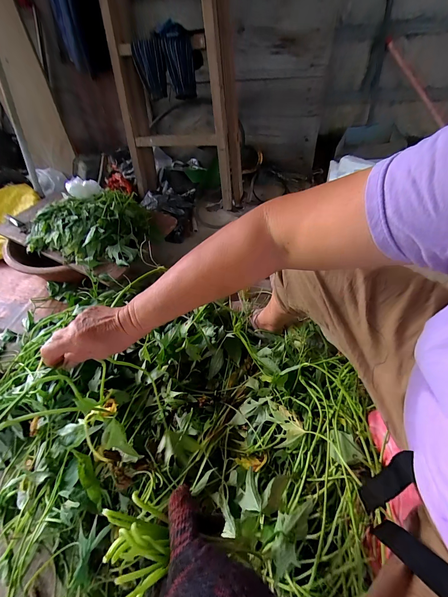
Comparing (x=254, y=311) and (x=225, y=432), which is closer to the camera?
(x=225, y=432)

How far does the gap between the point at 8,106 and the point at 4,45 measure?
0.878 feet

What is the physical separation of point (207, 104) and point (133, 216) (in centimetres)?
81.4

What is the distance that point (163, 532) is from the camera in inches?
10.51

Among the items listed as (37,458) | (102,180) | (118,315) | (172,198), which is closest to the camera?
(118,315)

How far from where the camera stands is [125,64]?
1160 mm

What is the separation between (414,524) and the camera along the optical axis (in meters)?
0.350

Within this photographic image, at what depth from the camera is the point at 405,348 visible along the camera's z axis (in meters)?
0.414

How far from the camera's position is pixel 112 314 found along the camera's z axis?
0.378 meters

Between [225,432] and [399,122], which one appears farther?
[399,122]

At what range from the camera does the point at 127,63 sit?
1.159m

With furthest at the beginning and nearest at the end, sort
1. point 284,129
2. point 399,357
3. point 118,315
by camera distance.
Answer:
point 284,129, point 399,357, point 118,315

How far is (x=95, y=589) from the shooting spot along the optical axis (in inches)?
22.42

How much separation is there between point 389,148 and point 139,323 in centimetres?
165.1

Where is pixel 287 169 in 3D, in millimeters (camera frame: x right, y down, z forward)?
(369, -750, 1537)

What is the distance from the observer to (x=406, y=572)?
302mm

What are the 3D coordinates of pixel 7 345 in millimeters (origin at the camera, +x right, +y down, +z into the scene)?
(-855, 187, 1048)

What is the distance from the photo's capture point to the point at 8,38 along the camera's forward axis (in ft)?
4.468

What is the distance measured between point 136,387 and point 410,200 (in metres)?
0.757

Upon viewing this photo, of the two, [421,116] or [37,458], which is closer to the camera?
[37,458]

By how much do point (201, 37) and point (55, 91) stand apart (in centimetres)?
117.8

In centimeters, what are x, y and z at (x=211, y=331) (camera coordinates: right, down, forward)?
(-4.0, 10.3, 83.4)

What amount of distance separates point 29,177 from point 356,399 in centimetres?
212.5
